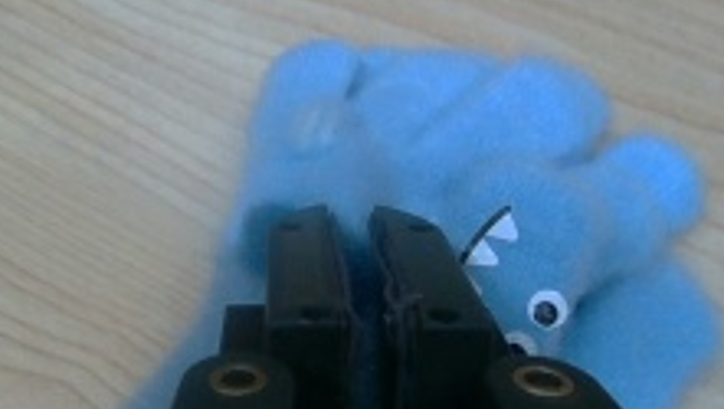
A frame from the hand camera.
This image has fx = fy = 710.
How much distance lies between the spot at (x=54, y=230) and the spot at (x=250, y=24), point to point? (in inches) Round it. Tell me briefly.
roughly 3 inches
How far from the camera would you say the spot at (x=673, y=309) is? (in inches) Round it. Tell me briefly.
About 5 inches from the camera.
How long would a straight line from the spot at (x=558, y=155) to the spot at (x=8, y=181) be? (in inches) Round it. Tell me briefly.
About 4 inches.
